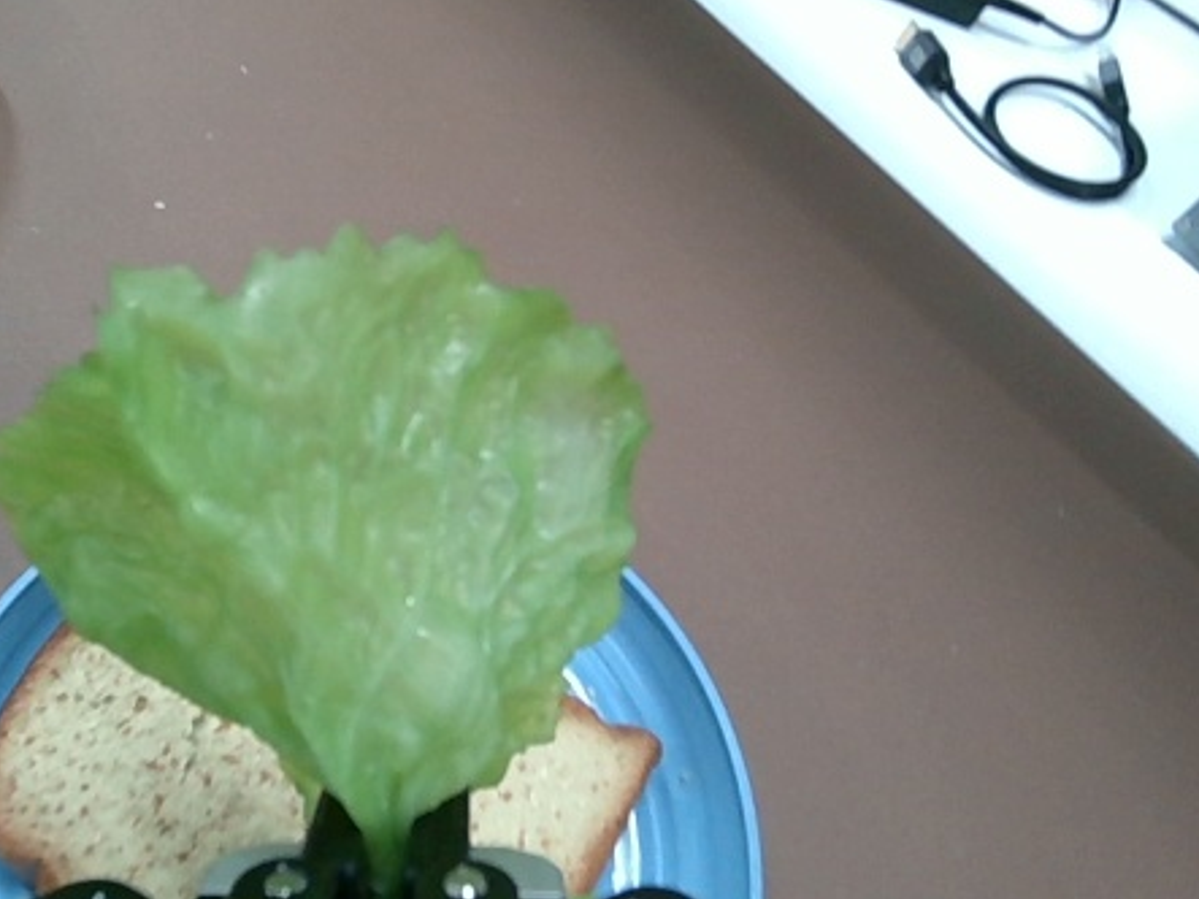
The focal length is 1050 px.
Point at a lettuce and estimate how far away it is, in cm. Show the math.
Position in the image: (326, 491)
Edge pixels: (112, 290), (561, 664)
Size in the image = √((561 - 112)² + (664 - 290)²) = 584 px
True size ≈ 8.0 cm
Depth = focal length · true size / size in the image = 1050 · 8.0 / 584 = 14.4 cm
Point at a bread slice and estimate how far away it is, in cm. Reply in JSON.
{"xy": [109, 778], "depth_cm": 22.8}
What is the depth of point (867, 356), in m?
0.395
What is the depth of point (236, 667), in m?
0.139
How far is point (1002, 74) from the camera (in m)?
0.539
